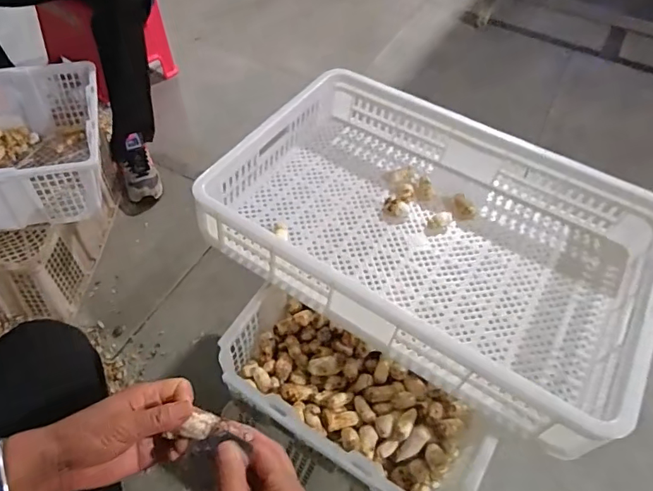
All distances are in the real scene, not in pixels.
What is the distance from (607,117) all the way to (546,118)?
181mm

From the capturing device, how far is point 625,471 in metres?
0.88

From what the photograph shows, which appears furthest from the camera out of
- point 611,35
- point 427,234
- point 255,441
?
point 611,35

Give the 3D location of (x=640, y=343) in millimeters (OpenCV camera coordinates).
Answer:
(367, 116, 615)

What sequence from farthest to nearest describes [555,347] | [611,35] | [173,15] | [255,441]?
1. [611,35]
2. [173,15]
3. [555,347]
4. [255,441]

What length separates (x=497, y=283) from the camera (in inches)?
29.57

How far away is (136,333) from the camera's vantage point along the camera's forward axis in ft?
3.18

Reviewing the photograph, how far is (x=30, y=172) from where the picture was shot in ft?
2.58

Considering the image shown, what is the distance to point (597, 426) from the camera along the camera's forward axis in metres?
0.52

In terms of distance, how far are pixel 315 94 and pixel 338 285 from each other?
395 millimetres

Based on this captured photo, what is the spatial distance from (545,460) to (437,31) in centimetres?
176.6

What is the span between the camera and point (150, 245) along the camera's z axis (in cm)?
111.6

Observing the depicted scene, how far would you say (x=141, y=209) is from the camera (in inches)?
46.90

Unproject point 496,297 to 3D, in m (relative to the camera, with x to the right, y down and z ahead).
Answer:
(0.245, 0.077, 0.735)

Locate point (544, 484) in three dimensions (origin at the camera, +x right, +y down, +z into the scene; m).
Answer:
(0.372, 0.414, 0.877)

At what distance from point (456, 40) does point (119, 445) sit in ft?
6.74

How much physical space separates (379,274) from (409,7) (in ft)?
6.01

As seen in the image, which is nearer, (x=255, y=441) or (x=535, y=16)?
(x=255, y=441)

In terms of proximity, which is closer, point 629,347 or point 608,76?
point 629,347

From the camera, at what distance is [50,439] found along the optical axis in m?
0.36

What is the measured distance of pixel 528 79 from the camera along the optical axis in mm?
1871

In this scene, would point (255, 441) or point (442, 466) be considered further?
point (442, 466)

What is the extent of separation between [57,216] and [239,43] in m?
1.14
